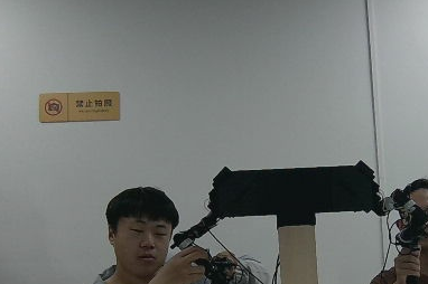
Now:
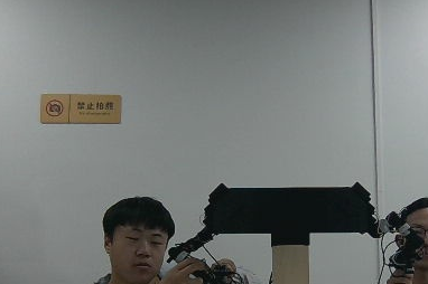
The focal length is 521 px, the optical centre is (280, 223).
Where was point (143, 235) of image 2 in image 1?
[147, 227]
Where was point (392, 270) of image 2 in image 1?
[399, 248]
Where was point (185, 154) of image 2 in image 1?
[185, 148]
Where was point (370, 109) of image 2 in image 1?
[368, 95]
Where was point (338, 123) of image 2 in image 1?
[337, 111]
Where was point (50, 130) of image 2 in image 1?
[50, 129]
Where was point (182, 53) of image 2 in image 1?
[178, 47]
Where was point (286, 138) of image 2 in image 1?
[285, 128]
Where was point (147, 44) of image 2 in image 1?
[143, 39]
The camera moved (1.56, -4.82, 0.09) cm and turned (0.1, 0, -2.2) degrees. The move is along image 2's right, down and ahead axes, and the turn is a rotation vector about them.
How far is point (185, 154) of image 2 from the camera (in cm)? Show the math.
Match in image 1: (185, 148)
Lens distortion: small
With the camera's turn undone = (185, 148) rotated by (-0.1, 0, 2.2) degrees = (188, 145)
Shift in y = 145 - 154 = -9 px, too small to triangulate
Depth by eye: about 265.7 cm
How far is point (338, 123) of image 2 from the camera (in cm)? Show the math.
Match in image 1: (337, 111)
Lens distortion: small
With the camera's turn undone = (337, 111) rotated by (-0.1, 0, 2.2) degrees = (341, 114)
Shift in y = 114 - 123 = -9 px, too small to triangulate
Depth by eye: about 272.0 cm
